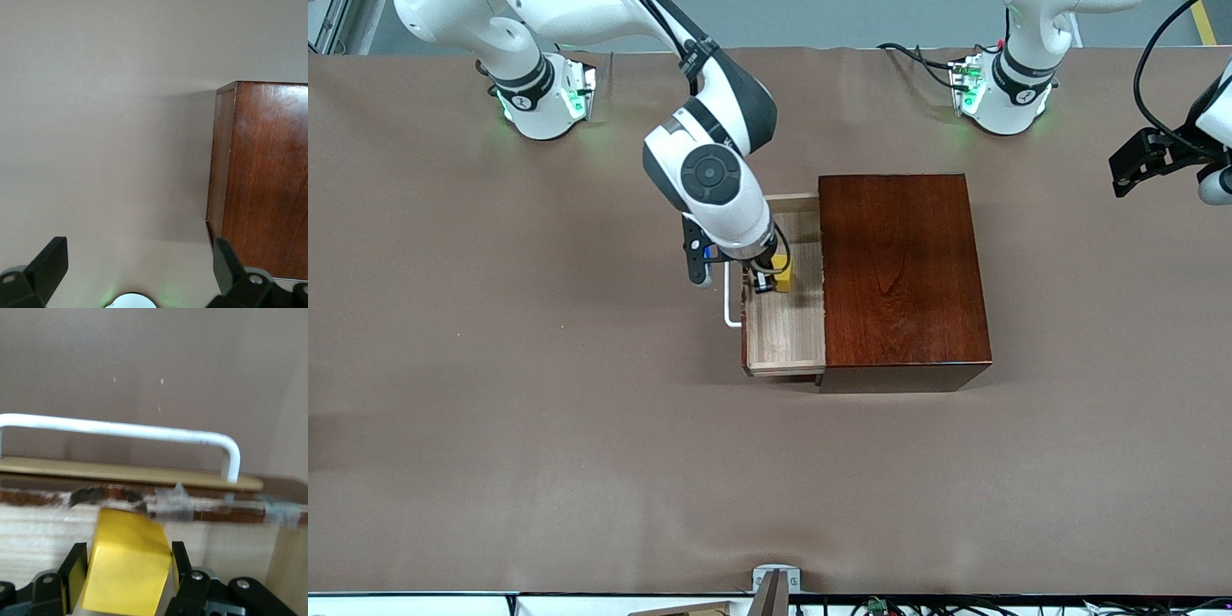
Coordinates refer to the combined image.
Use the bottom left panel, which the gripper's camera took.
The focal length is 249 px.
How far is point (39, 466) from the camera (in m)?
0.146
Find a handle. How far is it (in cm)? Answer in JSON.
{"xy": [105, 426], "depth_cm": 15.1}
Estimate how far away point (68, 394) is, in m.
0.280
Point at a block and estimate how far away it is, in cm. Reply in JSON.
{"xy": [126, 564], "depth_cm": 14.1}
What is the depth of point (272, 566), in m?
0.215
